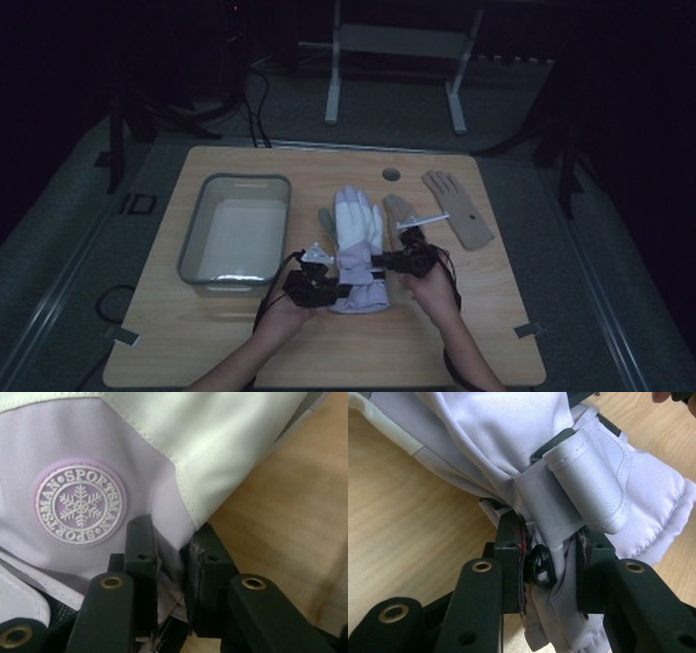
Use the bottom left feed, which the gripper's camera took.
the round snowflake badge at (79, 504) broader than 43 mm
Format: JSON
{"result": false}
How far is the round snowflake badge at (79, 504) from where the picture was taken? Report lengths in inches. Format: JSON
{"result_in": 3.3}
